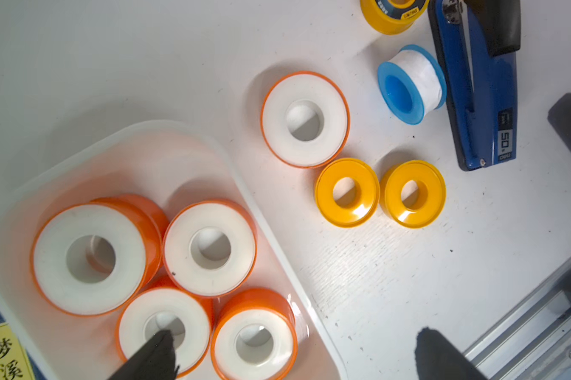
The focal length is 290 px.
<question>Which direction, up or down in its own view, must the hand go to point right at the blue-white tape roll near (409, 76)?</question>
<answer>up</answer>
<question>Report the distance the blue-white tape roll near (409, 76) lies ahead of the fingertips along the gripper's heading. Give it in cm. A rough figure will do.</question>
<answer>~15 centimetres</answer>
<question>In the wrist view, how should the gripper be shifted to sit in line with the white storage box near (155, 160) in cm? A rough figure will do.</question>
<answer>left by 12 centimetres, then up by 0 centimetres</answer>
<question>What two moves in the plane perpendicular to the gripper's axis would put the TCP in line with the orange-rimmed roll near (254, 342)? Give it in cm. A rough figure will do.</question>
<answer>left by 5 centimetres, then down by 15 centimetres</answer>
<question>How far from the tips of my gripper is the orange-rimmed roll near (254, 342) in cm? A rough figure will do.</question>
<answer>~18 centimetres</answer>
